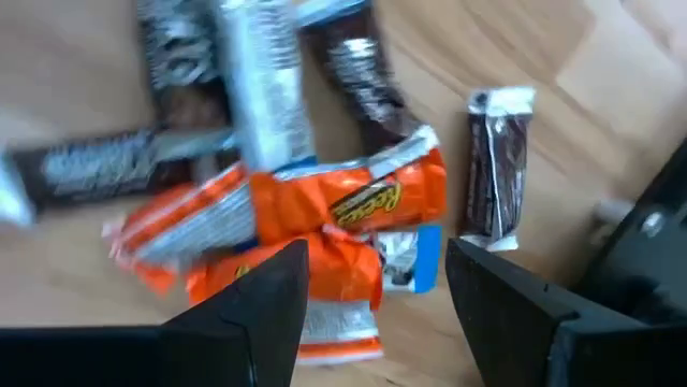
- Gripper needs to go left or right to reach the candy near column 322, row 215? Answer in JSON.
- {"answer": "left"}
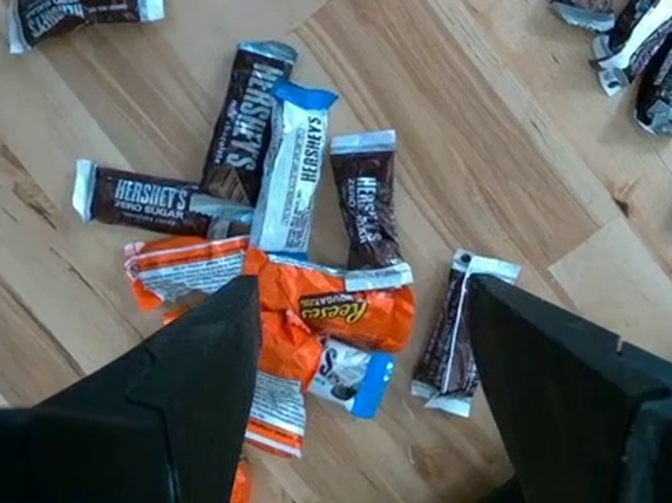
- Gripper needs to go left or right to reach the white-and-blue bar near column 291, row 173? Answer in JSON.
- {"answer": "left"}
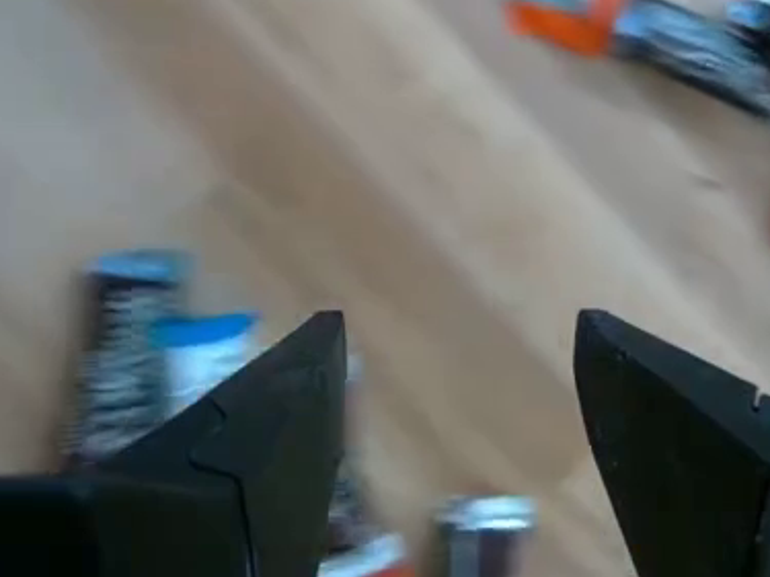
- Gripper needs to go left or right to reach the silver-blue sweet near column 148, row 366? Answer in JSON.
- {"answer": "left"}
